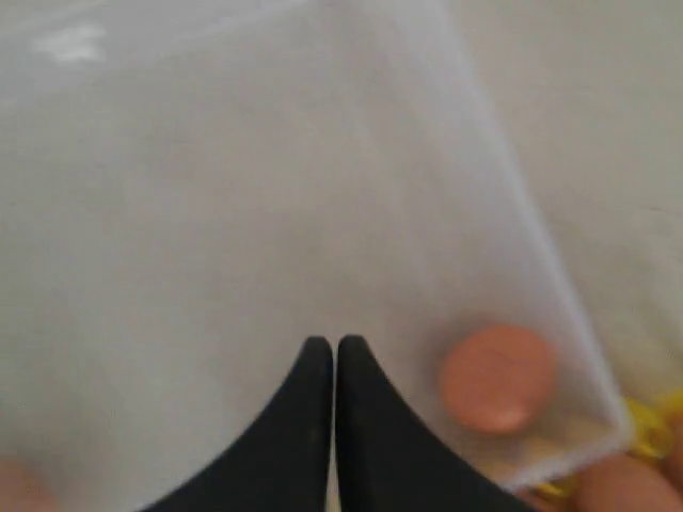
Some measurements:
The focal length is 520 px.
the spot at (641, 266) → the spot at (430, 44) length (centimeters) = 16.3
the spot at (448, 282) distance from viewpoint (centimeters) = 27.6
estimated 3D distance, the spot at (305, 294) to the spot at (448, 282) (centimeters) = 7.5
lens-to-spot at (305, 294) distance (centimeters) = 27.2
camera depth of the spot at (346, 79) (centimeters) = 27.4
sensor-to-spot at (430, 44) distance (centimeters) = 27.9
distance between the spot at (640, 52) and the spot at (346, 79) (centimeters) = 16.1
estimated depth of the spot at (171, 288) (centimeters) = 26.9
